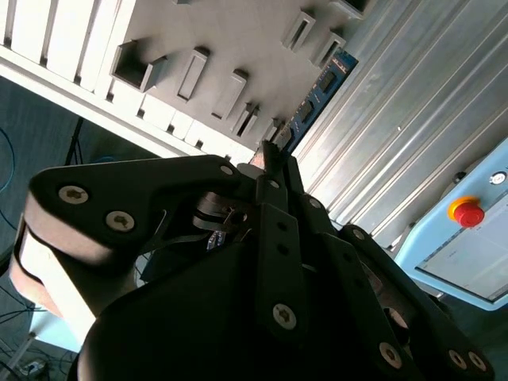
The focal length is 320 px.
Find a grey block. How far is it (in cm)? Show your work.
Location: (304, 23)
Edge pixels: (290, 26), (306, 36)
Span in the image = sqrt((306 - 290)^2 + (36 - 26)^2) = 19 px
Actual span ≈ 1.8 cm
Distance = focal length * actual span / span in the image = 320 * 1.8 / 19 = 30.3 cm
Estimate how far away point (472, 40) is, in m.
0.319
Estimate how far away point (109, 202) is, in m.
0.078
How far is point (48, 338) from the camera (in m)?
1.892
